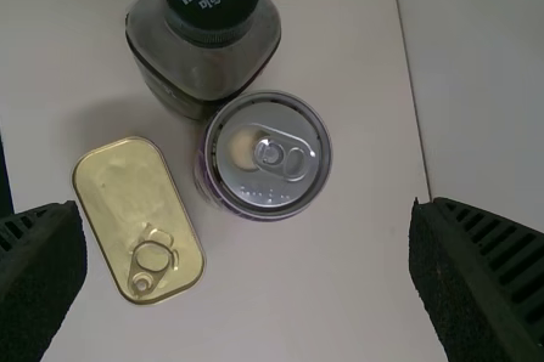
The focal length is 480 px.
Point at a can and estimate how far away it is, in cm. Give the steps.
Pixel: (263, 162)
Edges: (236, 214), (295, 97)
Size in the image = sqrt((295 - 236)^2 + (214 - 97)^2) = 131 px
Physical size: about 5.6 cm
Depth = focal length * physical size / size in the image = 480 * 5.6 / 131 = 20.5 cm
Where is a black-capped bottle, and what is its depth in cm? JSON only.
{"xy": [203, 26], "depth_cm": 18.5}
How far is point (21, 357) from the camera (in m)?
0.08
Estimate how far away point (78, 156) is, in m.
0.33
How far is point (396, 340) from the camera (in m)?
0.37
